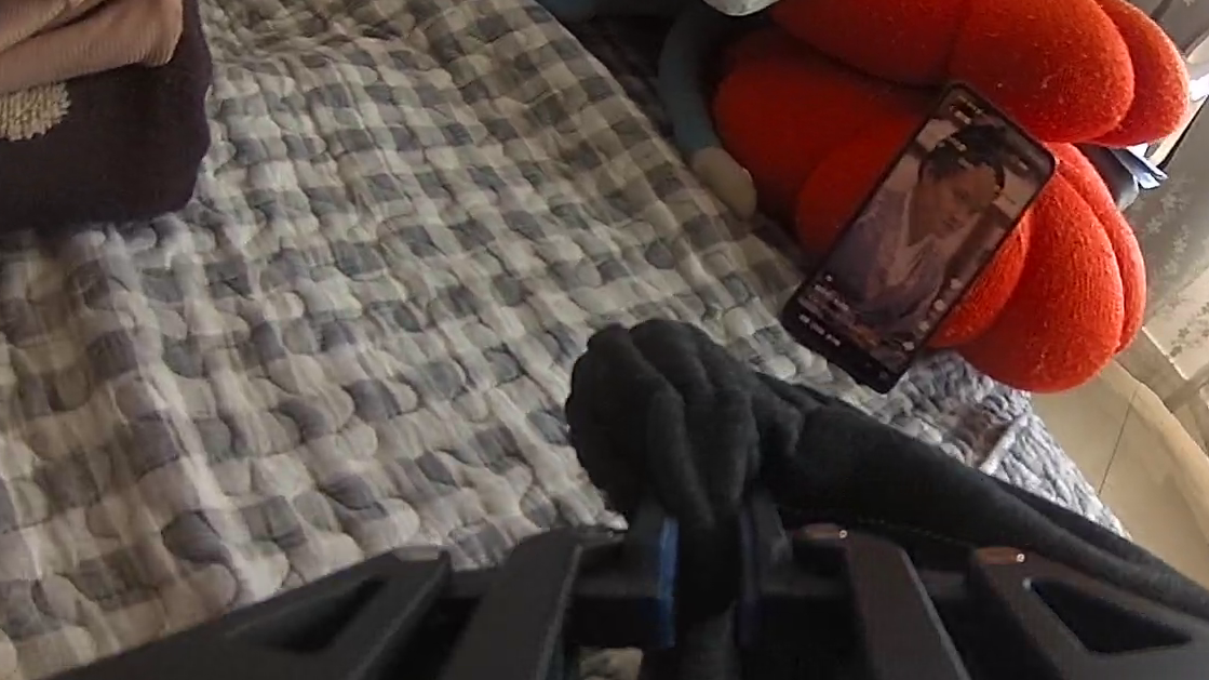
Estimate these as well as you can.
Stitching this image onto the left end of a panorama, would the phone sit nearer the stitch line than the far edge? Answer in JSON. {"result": "yes"}
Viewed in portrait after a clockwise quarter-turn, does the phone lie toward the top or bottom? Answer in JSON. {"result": "bottom"}
